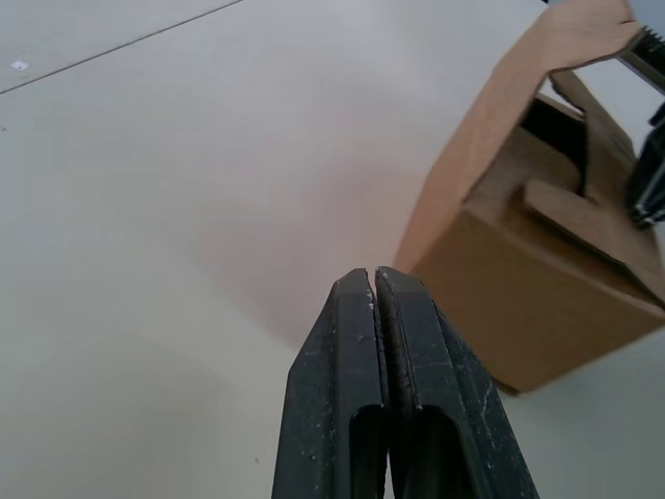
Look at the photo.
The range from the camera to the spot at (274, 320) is 13.9 cm.
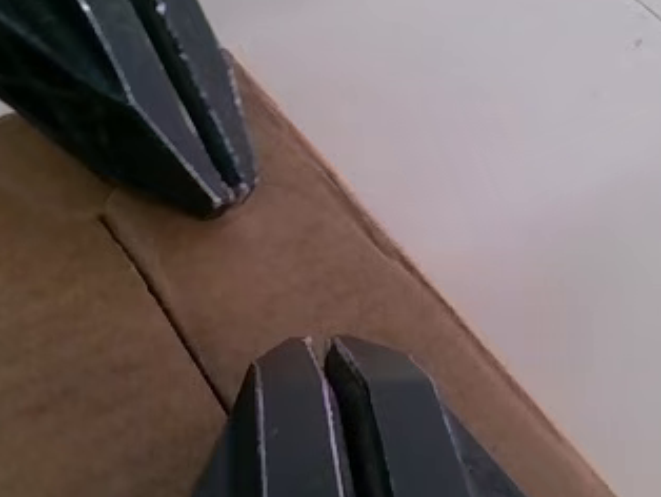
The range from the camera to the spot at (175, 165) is 11.0 cm.
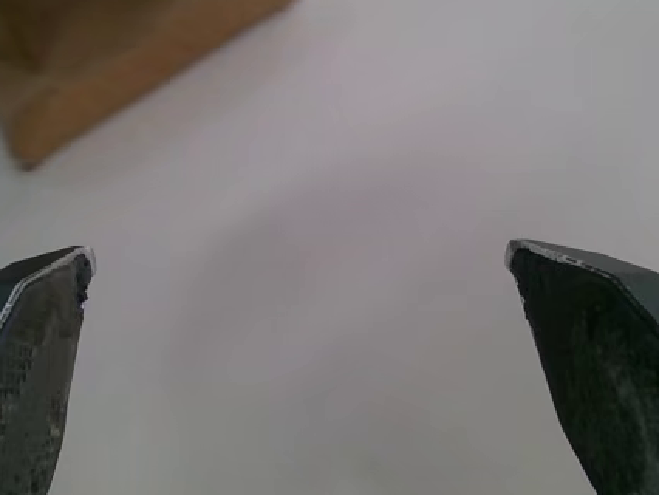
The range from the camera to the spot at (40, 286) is 7.7 cm.
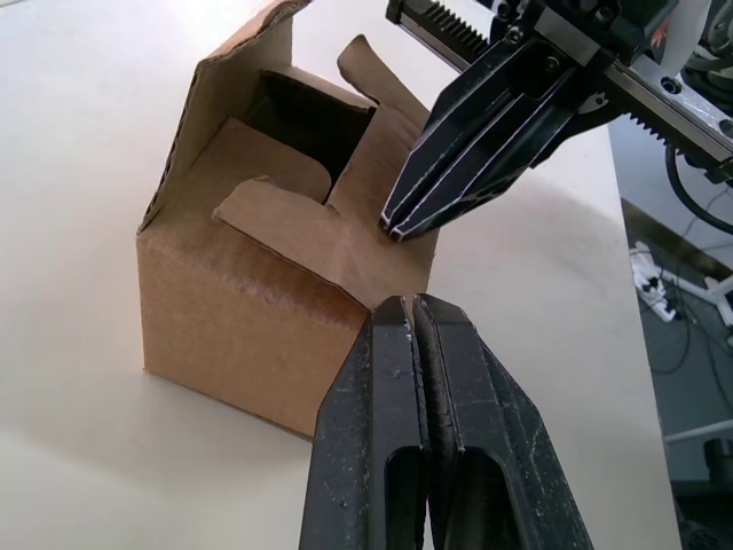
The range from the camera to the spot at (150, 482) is 12.8 cm.
